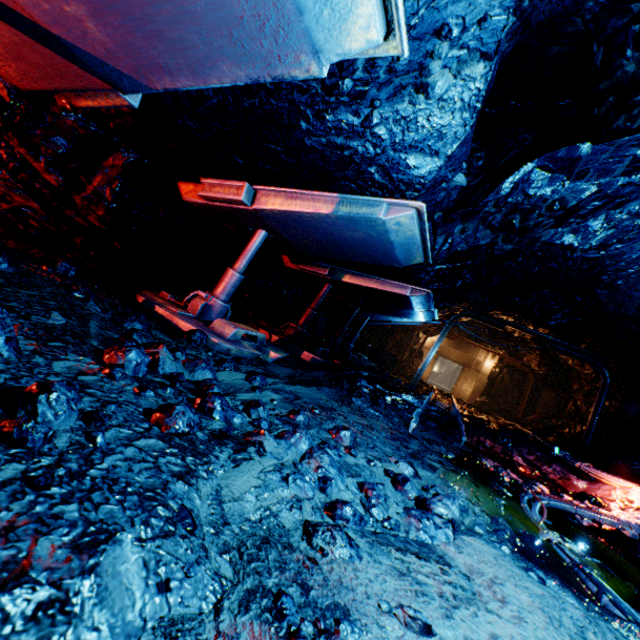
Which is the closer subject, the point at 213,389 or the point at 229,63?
the point at 229,63

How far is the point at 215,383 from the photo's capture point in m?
2.58

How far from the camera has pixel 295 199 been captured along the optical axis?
3676 mm

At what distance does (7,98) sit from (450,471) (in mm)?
6372

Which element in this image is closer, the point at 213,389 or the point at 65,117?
the point at 213,389

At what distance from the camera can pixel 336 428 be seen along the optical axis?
296 cm

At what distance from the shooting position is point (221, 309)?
4735mm

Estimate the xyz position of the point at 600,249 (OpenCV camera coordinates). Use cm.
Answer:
(361, -90, 437)

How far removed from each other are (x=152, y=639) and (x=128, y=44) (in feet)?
8.48

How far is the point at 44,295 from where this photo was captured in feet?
7.93

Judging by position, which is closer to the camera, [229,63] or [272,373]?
[229,63]

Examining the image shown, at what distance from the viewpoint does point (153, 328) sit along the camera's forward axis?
335 centimetres

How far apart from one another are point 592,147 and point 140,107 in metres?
4.96

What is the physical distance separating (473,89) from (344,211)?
145cm

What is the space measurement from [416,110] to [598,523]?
5.01 meters

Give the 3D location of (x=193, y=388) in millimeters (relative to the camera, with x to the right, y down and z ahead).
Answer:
(-948, 514, 2512)

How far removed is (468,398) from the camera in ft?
74.3

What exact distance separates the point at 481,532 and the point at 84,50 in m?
4.07

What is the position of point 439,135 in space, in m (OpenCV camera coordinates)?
(0.96, -1.49, 2.72)

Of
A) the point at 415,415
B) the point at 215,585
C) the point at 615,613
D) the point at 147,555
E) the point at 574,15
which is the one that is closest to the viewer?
the point at 147,555

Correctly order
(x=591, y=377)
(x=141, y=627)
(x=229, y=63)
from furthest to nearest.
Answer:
(x=591, y=377), (x=229, y=63), (x=141, y=627)

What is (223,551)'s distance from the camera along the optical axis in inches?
45.4

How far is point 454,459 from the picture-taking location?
4.46 meters
